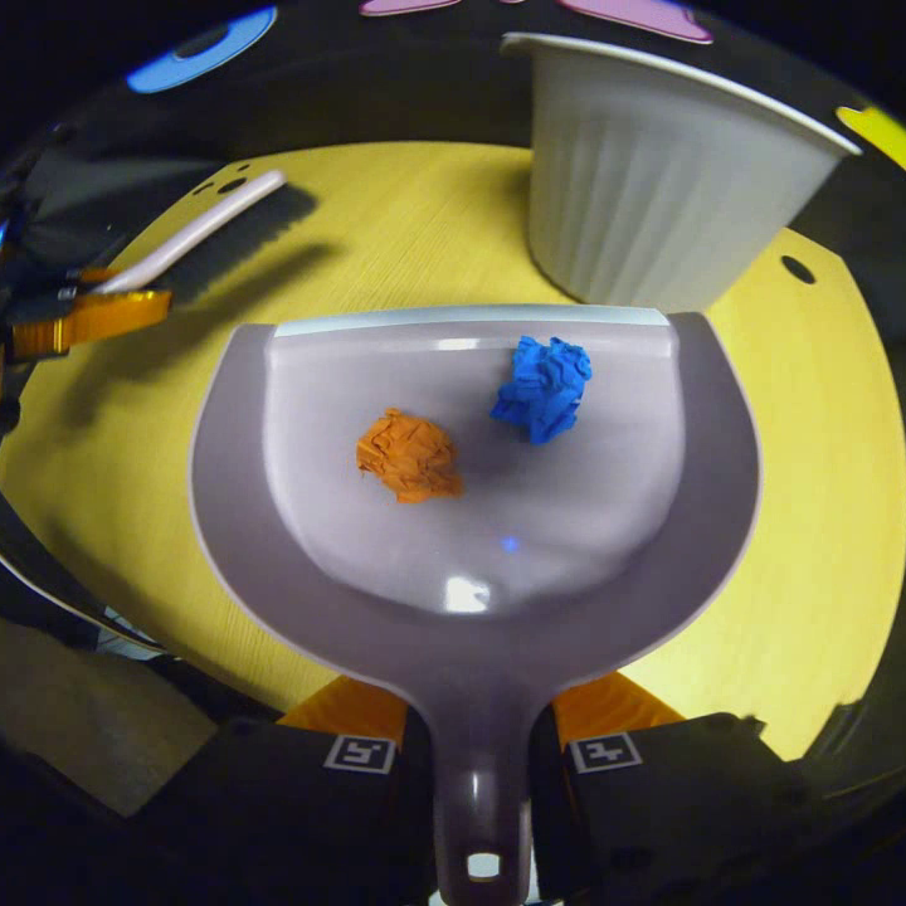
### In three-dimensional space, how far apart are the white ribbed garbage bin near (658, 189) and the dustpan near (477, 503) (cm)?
Looks like 19.0 cm.

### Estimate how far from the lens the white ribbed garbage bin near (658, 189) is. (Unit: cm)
Close to 13.4 cm.

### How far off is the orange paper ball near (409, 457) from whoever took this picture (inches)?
It's 5.9 in away.

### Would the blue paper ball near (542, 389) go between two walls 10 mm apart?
no

